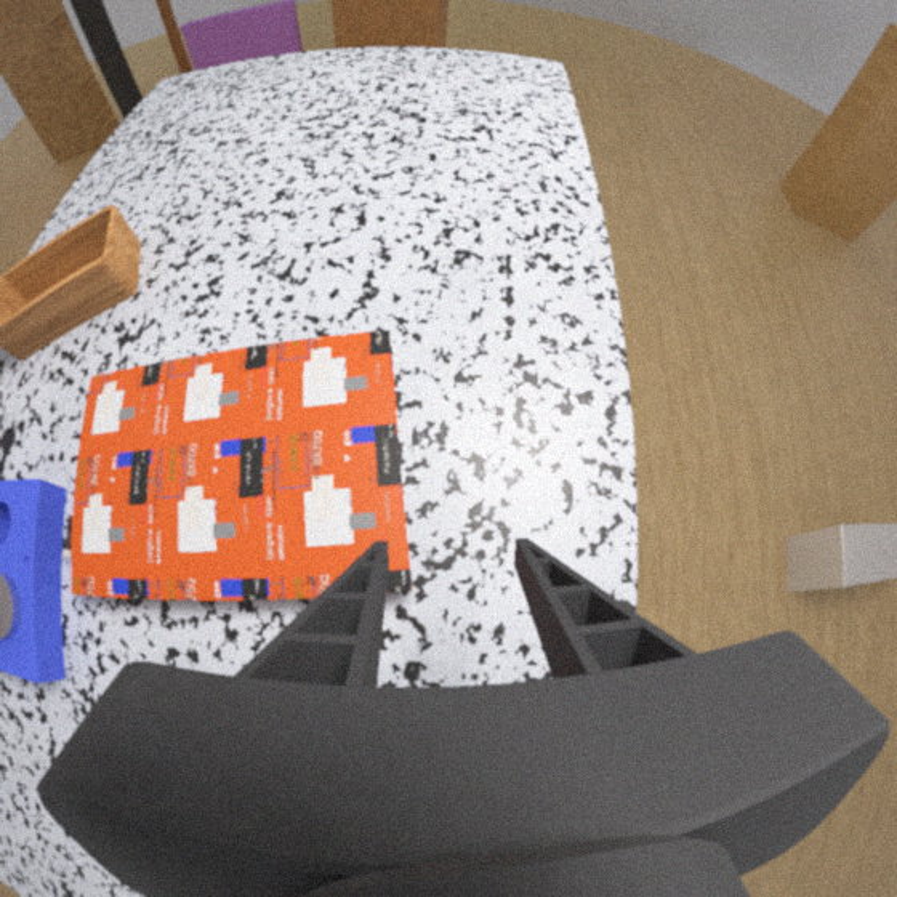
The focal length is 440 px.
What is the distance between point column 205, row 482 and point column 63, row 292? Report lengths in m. 0.22
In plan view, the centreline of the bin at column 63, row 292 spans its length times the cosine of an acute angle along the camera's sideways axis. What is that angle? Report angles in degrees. 21
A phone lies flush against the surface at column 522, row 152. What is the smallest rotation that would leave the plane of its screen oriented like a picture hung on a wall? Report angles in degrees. 90
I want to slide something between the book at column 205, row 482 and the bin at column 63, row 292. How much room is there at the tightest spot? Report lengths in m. 0.08
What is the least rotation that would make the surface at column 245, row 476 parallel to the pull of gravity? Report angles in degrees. 90
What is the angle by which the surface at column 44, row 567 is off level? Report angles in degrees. 90
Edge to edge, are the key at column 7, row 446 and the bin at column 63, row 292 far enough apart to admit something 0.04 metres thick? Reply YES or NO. YES
